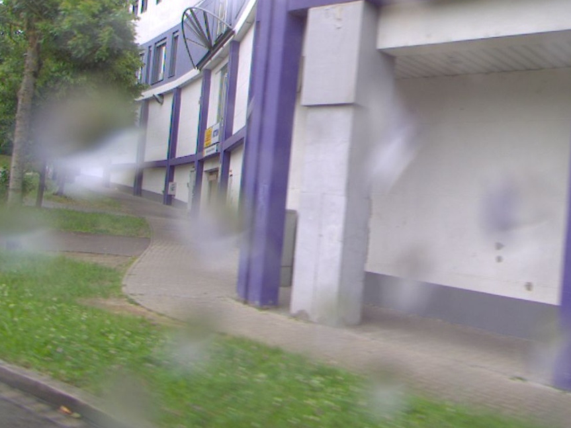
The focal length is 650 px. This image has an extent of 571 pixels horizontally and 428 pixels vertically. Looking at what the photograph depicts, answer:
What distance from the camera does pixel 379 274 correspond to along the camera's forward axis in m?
10.6

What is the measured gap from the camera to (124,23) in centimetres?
1152

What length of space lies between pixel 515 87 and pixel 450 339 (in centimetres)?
363

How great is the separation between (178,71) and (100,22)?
31.0m

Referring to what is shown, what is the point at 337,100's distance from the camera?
855 cm

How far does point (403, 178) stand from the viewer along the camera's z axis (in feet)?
34.1

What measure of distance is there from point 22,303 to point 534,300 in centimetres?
619

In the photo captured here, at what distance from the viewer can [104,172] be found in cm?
5642

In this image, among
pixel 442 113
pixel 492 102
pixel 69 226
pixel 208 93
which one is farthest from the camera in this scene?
pixel 208 93

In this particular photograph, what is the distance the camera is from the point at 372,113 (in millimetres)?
8665

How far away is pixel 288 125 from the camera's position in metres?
9.44

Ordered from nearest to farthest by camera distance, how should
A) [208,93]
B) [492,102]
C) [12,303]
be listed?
1. [12,303]
2. [492,102]
3. [208,93]

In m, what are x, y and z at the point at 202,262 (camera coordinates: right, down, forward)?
(-1.76, 1.04, 15.03)

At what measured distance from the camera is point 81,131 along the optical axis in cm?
2773

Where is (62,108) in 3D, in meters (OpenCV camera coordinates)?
(-7.38, -3.45, 24.42)

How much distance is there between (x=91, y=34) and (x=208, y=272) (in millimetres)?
4465

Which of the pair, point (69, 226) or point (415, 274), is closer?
point (415, 274)

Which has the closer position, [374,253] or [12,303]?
[12,303]

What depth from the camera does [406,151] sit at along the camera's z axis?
10390 millimetres

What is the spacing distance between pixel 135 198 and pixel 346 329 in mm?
42081

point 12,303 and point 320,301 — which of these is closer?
point 12,303

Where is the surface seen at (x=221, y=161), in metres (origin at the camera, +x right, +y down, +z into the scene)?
(-2.73, -2.28, 30.75)

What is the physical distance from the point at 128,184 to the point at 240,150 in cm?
2699
